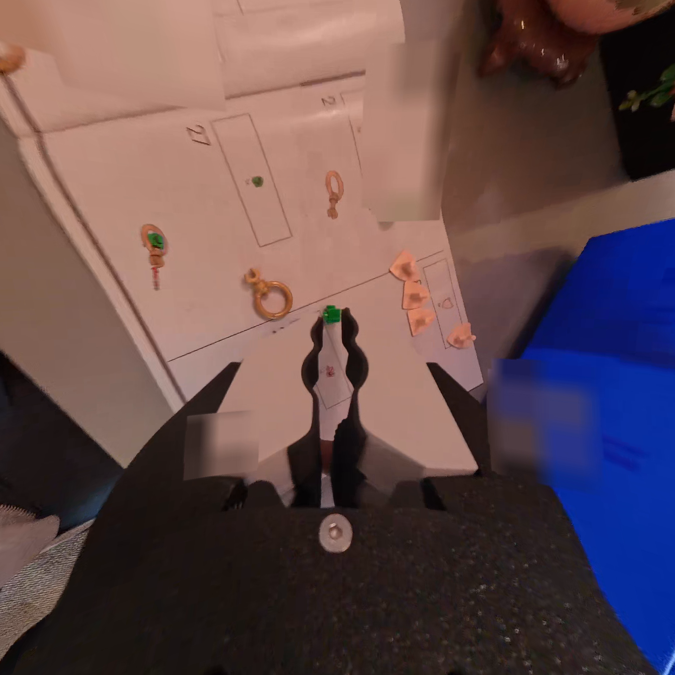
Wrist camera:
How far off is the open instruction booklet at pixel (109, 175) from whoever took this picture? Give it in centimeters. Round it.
Around 12 centimeters.
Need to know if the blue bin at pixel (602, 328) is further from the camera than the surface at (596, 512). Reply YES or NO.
YES
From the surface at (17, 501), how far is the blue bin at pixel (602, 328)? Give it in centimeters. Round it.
40 centimeters or so.
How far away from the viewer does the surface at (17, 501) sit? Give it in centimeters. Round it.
About 21 centimeters from the camera.
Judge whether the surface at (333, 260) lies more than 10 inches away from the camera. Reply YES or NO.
NO
